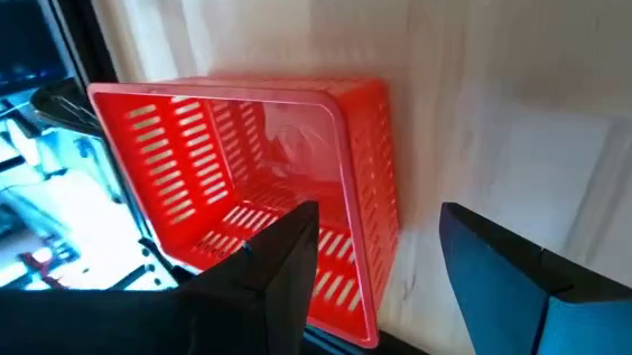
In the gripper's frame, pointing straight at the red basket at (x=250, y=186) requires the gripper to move down.
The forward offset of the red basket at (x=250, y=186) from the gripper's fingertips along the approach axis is 0.13 metres.
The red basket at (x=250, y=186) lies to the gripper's left.
